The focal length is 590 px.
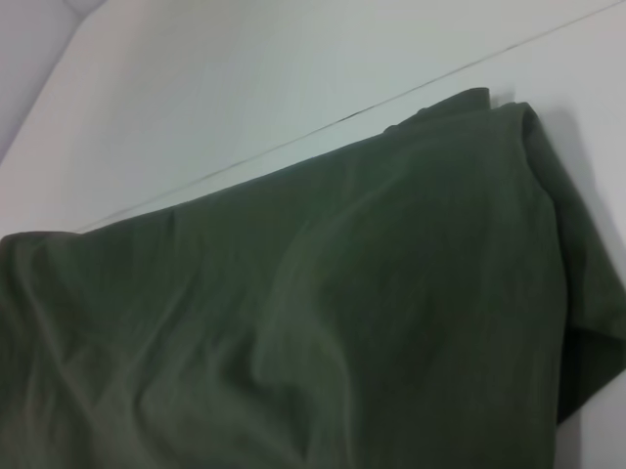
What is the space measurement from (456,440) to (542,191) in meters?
0.113

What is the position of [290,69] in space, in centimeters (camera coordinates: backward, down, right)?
(-51.8, -14.6, -2.4)

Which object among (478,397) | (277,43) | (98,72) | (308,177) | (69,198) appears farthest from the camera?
(98,72)

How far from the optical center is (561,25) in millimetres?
343

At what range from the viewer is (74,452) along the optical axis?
403mm

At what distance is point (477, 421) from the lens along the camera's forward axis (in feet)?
0.777

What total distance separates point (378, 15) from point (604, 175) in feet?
0.877

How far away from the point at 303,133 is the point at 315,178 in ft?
0.250

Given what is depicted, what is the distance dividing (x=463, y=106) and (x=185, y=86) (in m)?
0.395

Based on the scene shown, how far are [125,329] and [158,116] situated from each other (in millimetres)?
287

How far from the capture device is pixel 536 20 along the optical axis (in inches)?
14.06

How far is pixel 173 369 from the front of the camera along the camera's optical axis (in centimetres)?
38.6

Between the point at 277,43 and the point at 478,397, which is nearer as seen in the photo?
the point at 478,397

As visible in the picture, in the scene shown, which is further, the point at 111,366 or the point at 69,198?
the point at 69,198

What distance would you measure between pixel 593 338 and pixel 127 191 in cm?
46.9

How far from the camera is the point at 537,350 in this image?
0.782ft

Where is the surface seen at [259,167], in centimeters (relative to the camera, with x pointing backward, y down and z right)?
(-46.0, -5.5, -4.5)

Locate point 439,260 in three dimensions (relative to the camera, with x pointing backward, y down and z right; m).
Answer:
(-0.273, 0.010, 0.056)

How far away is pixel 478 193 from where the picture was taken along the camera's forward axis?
0.917 feet

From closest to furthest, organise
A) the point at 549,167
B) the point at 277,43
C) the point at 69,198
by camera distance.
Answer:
the point at 549,167 → the point at 277,43 → the point at 69,198

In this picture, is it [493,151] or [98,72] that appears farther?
[98,72]

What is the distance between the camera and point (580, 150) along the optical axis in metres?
0.287

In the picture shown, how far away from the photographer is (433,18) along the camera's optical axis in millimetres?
425
